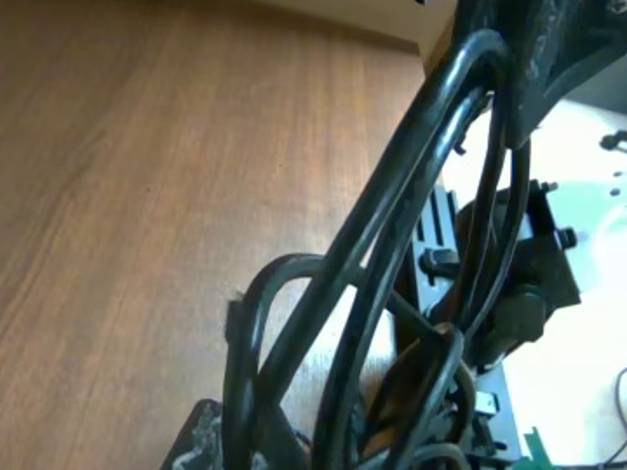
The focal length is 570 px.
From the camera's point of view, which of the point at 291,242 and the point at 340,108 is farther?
the point at 340,108

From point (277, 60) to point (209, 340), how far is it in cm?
44.1

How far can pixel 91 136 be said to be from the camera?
561 mm

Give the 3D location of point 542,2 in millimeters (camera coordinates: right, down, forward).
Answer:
(51, -53, 134)

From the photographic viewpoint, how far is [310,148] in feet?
2.129

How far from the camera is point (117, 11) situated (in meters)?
0.728

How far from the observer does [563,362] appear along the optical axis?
168.3 cm

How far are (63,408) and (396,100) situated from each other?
1.862ft

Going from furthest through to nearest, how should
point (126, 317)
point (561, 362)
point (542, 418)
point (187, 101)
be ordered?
point (561, 362) > point (542, 418) > point (187, 101) > point (126, 317)

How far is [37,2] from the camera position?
69.0cm

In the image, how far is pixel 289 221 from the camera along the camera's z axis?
56.4 centimetres

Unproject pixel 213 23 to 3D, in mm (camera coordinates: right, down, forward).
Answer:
(-139, -293, 770)

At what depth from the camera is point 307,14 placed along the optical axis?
2.828 ft

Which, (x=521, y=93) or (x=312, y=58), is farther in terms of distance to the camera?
(x=312, y=58)

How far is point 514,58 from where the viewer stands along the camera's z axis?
133 mm

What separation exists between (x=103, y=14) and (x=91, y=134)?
24.3 centimetres

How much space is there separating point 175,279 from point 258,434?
16.25 inches

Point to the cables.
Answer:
[422,145]
